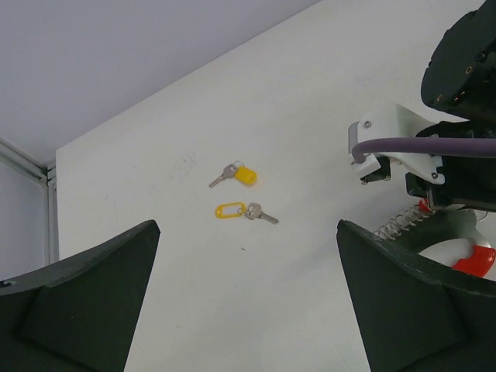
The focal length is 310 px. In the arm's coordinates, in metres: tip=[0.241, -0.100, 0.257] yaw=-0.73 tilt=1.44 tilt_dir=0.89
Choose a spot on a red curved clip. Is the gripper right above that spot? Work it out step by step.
Red curved clip: at (477, 265)
Going straight down, the gripper lands at: (314, 312)
Gap right in the image ~ 0.178 m
Gap up in the image ~ 0.038 m
Image right, in the arm's axes = (cos(yaw), sin(yaw)) = (cos(-0.73), sin(-0.73)) = (0.745, -0.667)
Image up, in the arm's axes = (-sin(yaw), cos(yaw)) = (0.667, 0.745)
Move = gap right * image right + gap up * image up = 0.178 * (0.745, -0.667) + 0.038 * (0.667, 0.745) = (0.158, -0.090) m
Goal = tip + move = (0.241, -0.100) + (0.158, -0.090) = (0.399, -0.190) m
Distance to move = sqrt(0.158**2 + (-0.090)**2) = 0.182 m
Lined up (within 0.02 m)? 0.182 >= 0.02, so no
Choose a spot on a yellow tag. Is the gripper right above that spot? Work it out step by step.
Yellow tag: at (233, 209)
Going straight down, the gripper lands at: (314, 312)
Gap right in the image ~ -0.104 m
Gap up in the image ~ 0.150 m
Image right, in the arm's axes = (cos(yaw), sin(yaw)) = (cos(-0.73), sin(-0.73)) = (0.745, -0.667)
Image up, in the arm's axes = (-sin(yaw), cos(yaw)) = (0.667, 0.745)
Move = gap right * image right + gap up * image up = -0.104 * (0.745, -0.667) + 0.150 * (0.667, 0.745) = (0.023, 0.181) m
Goal = tip + move = (0.241, -0.100) + (0.023, 0.181) = (0.264, 0.081) m
Distance to move = sqrt(0.023**2 + 0.181**2) = 0.182 m
Lined up (within 0.02 m)? 0.182 >= 0.02, so no
